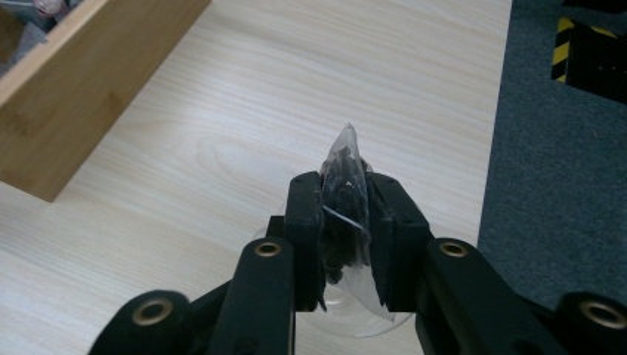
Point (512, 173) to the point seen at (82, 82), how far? 115.6 centimetres
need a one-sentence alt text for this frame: A black two-finger gripper holds a clear plastic packet with dark contents above a light wood table.
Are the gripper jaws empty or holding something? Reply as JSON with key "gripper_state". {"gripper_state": "holding something"}
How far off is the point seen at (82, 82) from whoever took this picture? 21.3 centimetres
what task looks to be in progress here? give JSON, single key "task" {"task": "picking up or placing a small clear packet with dark contents"}
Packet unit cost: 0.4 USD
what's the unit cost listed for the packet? 0.4 USD
